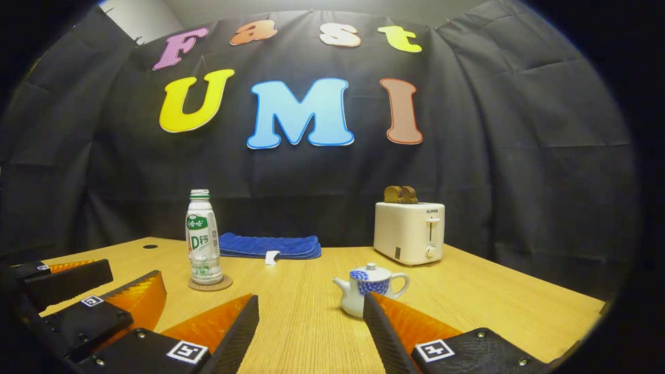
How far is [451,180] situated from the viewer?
2.360ft

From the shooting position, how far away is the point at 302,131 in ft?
2.263

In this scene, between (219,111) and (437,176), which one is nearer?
(219,111)

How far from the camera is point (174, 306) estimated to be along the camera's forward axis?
214mm

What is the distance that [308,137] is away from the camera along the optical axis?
27.24 inches

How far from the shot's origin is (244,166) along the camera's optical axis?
671 mm

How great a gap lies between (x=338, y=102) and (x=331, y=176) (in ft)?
0.981

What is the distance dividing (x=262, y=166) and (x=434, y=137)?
2.092 ft

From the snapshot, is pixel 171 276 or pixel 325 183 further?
pixel 325 183

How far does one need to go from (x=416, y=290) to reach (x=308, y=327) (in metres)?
0.205

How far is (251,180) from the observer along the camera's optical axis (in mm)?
674

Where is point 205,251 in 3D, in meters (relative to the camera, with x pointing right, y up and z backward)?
(-0.219, -0.126, -0.317)

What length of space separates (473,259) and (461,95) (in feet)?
2.331

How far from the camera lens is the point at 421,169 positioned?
740 millimetres

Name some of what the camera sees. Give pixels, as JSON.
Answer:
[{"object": "small white-and-blue teapot", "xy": [368, 288]}]

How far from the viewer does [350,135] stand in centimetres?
70.7

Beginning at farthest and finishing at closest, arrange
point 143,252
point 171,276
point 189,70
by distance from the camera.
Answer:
1. point 189,70
2. point 143,252
3. point 171,276

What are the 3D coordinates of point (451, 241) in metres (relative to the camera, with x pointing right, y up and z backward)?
(0.439, -0.208, -0.683)
